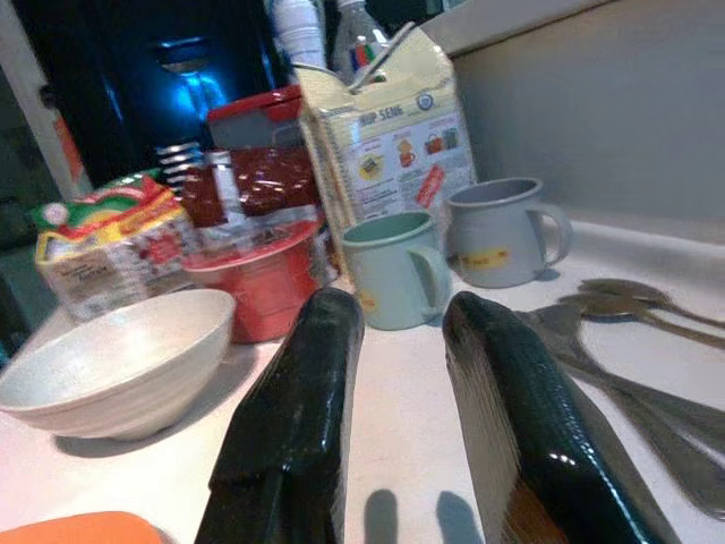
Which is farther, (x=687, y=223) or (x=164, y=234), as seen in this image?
(x=164, y=234)

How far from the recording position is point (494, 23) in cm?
37.9

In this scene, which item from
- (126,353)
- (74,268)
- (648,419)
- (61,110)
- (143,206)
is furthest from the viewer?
(61,110)

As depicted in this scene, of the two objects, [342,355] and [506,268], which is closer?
[342,355]

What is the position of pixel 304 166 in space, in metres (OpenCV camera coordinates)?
(-0.066, -0.115, 0.494)

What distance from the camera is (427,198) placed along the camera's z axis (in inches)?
17.94

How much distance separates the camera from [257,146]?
1.807 feet

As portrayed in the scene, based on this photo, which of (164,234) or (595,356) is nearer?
(595,356)

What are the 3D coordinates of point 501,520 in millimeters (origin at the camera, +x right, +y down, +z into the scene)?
(20, 37, 68)

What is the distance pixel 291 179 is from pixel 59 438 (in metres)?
0.306

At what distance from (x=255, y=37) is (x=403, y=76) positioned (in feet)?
0.810

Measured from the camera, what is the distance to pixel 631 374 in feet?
0.851

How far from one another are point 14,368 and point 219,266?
0.523ft

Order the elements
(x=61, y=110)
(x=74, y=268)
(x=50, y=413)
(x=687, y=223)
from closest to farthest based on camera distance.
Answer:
(x=50, y=413)
(x=687, y=223)
(x=74, y=268)
(x=61, y=110)

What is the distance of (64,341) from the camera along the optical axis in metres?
0.365

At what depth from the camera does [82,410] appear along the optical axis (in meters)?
0.266

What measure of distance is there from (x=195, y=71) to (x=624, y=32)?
0.484 meters

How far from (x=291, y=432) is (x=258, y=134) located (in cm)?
53.2

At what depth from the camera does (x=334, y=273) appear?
523mm

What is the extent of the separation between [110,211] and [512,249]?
0.429 meters

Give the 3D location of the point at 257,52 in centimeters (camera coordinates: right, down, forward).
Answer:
(-14.0, -28.7, 59.5)

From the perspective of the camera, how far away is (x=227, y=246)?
1.586 ft

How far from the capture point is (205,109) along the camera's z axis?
590 mm
